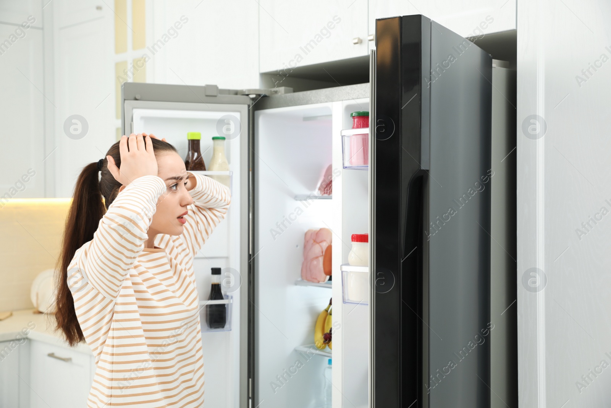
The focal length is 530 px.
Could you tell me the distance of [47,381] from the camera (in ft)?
7.34

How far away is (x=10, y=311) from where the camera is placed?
258 centimetres

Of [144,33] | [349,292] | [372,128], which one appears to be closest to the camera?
[372,128]

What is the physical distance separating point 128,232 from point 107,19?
1513 mm

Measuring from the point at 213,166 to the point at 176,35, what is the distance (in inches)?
22.8

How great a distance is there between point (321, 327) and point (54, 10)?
1.88m

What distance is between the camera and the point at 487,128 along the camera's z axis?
1.10 metres

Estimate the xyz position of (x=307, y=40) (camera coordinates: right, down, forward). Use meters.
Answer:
(0.01, -0.48, 1.55)

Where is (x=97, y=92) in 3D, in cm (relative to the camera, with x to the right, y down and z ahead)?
(-90, -48, 229)

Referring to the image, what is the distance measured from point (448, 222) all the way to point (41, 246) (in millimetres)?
2413

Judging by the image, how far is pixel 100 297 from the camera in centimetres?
117

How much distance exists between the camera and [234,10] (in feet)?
5.67

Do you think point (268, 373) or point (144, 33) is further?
point (144, 33)

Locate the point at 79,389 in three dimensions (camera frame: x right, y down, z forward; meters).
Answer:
(-0.90, 0.73, 2.10)

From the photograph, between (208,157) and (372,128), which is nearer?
(372,128)

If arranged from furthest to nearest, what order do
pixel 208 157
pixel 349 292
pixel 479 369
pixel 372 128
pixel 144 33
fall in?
pixel 144 33 > pixel 208 157 > pixel 349 292 > pixel 479 369 > pixel 372 128

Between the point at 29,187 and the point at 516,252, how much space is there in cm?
207

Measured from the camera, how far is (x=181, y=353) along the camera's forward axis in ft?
4.30

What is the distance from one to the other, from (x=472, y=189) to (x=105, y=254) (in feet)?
2.40

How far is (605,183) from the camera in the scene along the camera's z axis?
1.13 meters

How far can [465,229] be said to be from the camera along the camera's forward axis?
0.98 metres

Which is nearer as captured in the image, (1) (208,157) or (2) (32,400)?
(1) (208,157)

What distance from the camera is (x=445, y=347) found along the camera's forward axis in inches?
34.6
